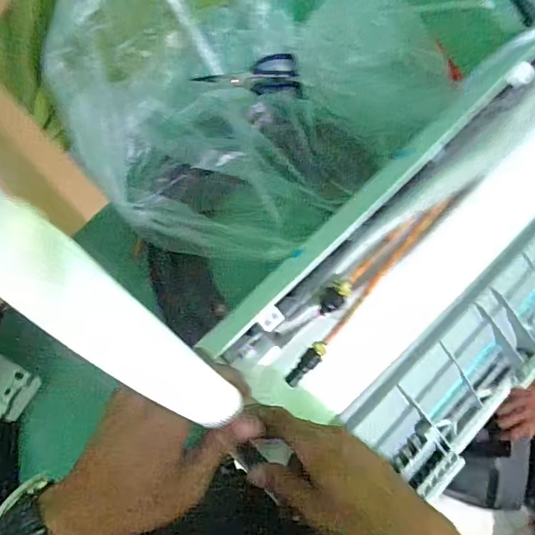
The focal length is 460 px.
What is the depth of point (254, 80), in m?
0.734
